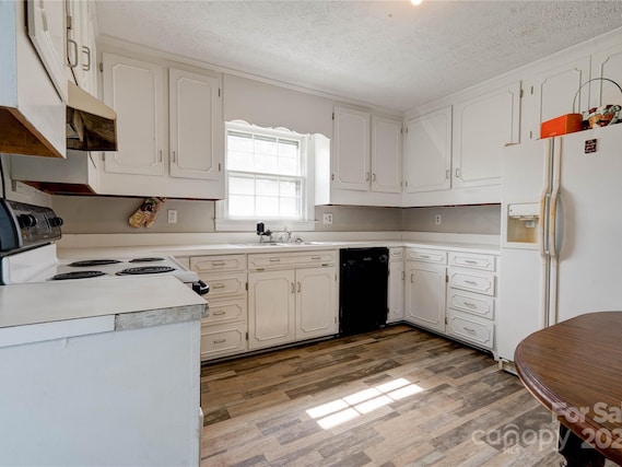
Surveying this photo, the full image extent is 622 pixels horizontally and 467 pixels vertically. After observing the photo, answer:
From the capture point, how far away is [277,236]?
328 cm

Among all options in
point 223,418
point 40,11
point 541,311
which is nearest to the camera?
point 40,11

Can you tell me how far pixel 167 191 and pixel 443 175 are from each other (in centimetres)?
259

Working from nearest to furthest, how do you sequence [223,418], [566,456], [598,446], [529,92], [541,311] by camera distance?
[598,446], [566,456], [223,418], [541,311], [529,92]

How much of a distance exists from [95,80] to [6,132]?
1608mm

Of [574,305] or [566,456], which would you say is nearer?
[566,456]

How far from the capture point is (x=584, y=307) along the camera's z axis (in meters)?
1.99

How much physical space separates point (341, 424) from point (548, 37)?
2855mm

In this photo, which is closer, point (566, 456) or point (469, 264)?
point (566, 456)

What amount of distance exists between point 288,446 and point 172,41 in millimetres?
2676

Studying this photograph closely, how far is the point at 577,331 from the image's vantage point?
2.97ft

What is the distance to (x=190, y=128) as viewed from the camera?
262 centimetres

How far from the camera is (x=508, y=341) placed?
2.39 metres

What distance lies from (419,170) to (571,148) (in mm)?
1602

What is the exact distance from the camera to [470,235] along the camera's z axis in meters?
3.32

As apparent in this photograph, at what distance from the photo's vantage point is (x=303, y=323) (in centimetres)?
286

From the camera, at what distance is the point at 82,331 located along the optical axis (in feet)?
2.22

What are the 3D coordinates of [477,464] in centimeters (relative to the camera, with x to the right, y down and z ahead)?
(75, 104, 147)

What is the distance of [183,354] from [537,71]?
3188 millimetres

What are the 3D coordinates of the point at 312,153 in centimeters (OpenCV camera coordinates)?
(1, -86, 351)

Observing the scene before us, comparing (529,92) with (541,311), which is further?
(529,92)

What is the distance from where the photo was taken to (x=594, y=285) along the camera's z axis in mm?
1951

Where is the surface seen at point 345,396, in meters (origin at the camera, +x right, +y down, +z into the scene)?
(0.22, 1.02, 2.04)
